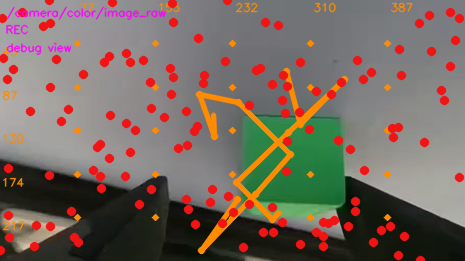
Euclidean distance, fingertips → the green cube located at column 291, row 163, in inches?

0.7 in.

